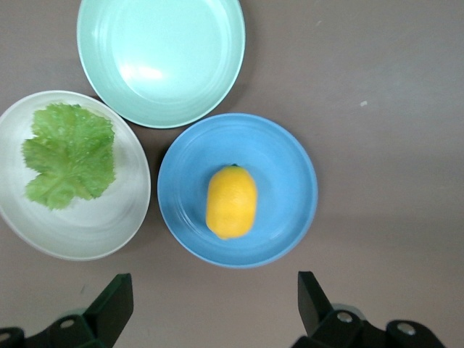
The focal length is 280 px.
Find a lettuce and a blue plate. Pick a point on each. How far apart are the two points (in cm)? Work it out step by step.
Lettuce: pixel (69, 150), depth ≈ 34.0 cm
Blue plate: pixel (250, 141), depth ≈ 34.3 cm
Difference across the image ≈ 22.0 cm
Depth difference = 34.3 - 34.0 = 0.3 cm
Distance = sqrt(difference across the image^2 + depth difference^2) = sqrt(22.0^2 + 0.3^2) = 22.0 cm
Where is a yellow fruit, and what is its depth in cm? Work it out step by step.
Location: (233, 192)
Opposite edges: (229, 237), (234, 164)
Apparent span = sqrt((234 - 229)^2 + (237 - 164)^2) = 73 px
True span ≈ 8.3 cm
Depth = focal length * true span / apparent span = 280 * 8.3 / 73 = 31.8 cm
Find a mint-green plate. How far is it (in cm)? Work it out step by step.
Location: (162, 59)
Opposite edges: (82, 64), (241, 64)
Apparent span = 241 - 82 = 159 px
True span ≈ 18.1 cm
Depth = focal length * true span / apparent span = 280 * 18.1 / 159 = 31.9 cm
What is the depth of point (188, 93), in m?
0.340
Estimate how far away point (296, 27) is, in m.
0.325
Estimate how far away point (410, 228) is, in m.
0.358
